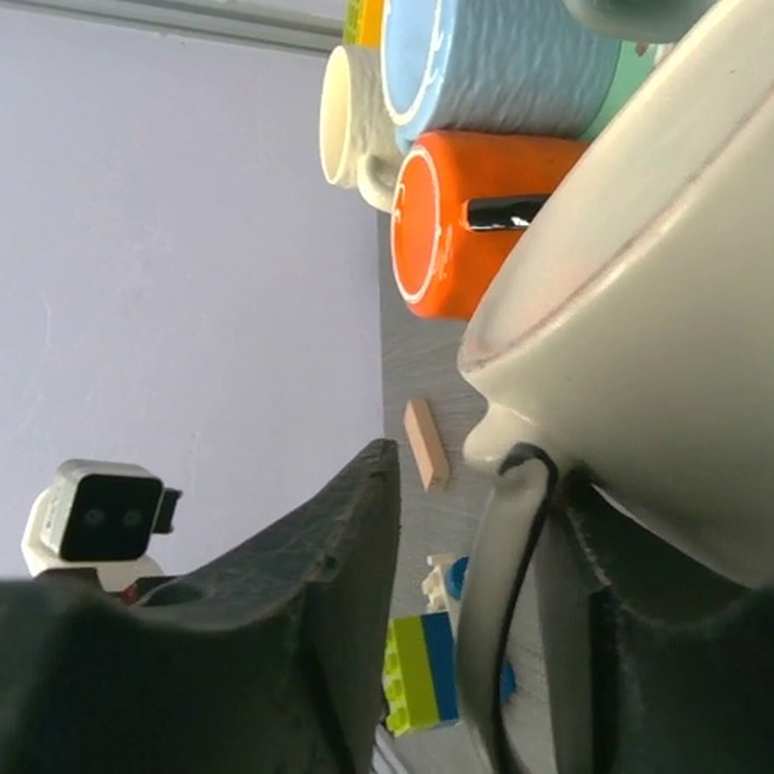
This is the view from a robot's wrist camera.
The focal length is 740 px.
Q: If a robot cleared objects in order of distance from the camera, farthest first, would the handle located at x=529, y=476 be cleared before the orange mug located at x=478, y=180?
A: no
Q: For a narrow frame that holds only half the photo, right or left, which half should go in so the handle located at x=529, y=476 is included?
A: right
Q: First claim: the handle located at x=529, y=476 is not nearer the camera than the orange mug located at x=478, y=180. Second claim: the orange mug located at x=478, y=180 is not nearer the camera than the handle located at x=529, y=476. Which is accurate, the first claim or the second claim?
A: the second claim
